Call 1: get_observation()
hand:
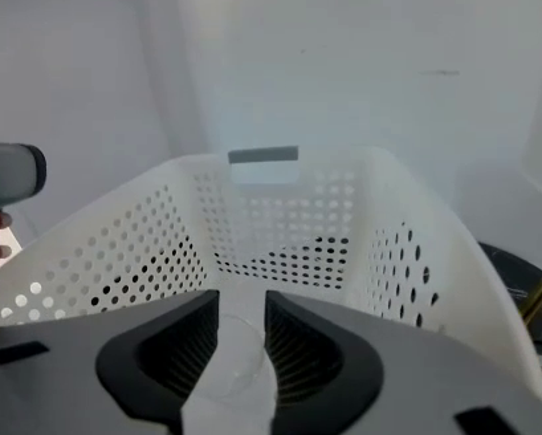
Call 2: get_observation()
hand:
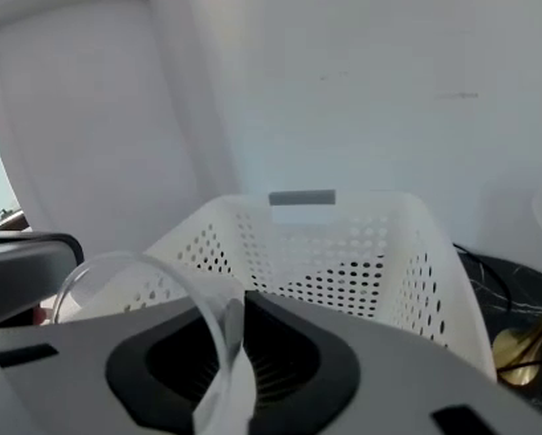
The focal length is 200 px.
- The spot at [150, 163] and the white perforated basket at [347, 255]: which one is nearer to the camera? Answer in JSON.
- {"answer": "white perforated basket at [347, 255]"}
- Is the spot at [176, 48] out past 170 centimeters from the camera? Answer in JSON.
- {"answer": false}
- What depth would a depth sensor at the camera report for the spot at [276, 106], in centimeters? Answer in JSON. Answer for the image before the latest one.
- {"answer_cm": 48.2}
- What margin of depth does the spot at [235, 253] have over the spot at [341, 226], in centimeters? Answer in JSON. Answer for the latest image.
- {"answer_cm": 8.3}
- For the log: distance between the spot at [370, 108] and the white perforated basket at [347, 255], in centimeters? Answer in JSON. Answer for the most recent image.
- {"answer_cm": 31.2}
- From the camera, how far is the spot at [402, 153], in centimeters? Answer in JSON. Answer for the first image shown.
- {"answer_cm": 35.0}
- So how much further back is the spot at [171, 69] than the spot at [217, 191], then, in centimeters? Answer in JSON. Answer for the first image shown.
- {"answer_cm": 44.8}
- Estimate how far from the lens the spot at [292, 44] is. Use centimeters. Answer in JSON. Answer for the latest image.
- {"answer_cm": 38.8}
